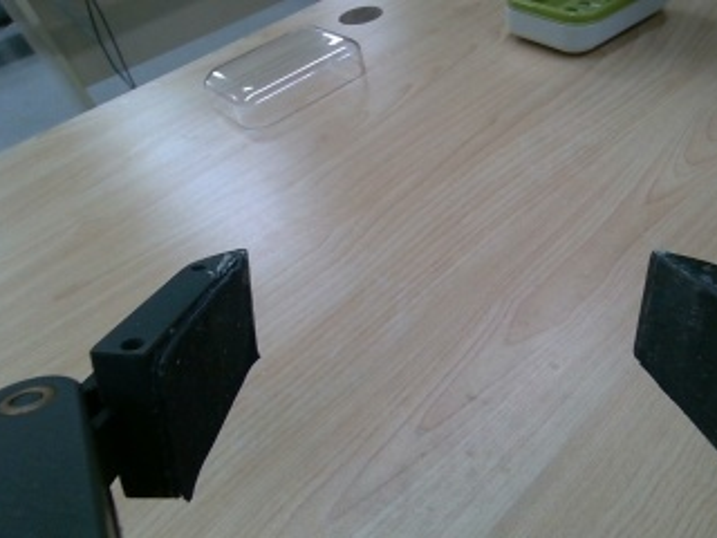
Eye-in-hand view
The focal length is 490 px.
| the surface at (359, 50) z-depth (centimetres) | 43.9 |
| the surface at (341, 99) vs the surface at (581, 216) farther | surface at (341, 99) |
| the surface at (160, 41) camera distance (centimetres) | 148.3 |
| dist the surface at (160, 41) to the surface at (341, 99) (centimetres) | 132.1 |
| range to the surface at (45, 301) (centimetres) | 32.4 |
